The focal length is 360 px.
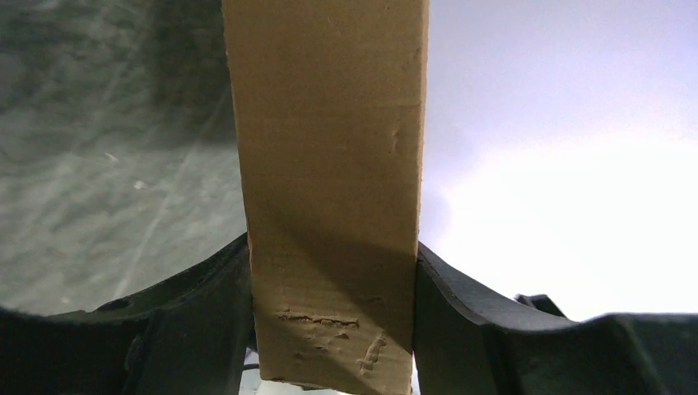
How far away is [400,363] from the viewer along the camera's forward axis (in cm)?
12.3

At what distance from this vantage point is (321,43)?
0.324 feet

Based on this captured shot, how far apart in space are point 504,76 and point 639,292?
1.508 feet

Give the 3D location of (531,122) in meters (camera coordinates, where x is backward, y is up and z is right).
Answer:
(-0.619, 0.136, 0.321)

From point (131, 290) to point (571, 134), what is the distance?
2.201ft

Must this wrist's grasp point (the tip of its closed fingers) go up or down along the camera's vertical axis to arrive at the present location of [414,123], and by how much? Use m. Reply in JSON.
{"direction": "up", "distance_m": 0.039}

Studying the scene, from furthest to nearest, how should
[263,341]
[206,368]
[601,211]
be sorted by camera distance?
[601,211] → [263,341] → [206,368]

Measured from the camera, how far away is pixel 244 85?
10.5cm

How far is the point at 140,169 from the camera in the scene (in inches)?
7.40

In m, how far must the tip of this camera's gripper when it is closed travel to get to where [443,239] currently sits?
0.592

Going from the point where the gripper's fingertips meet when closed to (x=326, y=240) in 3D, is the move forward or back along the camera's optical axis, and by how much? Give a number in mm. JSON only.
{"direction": "back", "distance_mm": 35}

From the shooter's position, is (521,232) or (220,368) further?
(521,232)

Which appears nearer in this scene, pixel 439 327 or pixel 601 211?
pixel 439 327

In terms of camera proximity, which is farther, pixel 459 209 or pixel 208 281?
pixel 459 209

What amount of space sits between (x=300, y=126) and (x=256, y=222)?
0.115 feet

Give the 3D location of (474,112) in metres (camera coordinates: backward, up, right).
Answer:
(-0.639, 0.158, 0.228)

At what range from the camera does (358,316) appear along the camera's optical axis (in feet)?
0.395

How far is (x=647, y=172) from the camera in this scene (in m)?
0.592

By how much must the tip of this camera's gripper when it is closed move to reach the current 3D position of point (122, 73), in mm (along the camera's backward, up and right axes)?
(-3, 72, -92)

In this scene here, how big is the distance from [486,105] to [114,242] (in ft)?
1.994

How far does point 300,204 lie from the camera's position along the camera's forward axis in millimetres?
113

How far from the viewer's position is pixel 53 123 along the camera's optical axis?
0.135 meters

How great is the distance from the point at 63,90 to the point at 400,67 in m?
0.127

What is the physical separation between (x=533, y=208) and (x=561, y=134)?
0.453ft

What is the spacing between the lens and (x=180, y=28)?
0.170 metres

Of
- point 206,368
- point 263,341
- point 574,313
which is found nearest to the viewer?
point 206,368

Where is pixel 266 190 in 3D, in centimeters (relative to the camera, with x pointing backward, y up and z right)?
(-11.3, 0.3, -2.6)
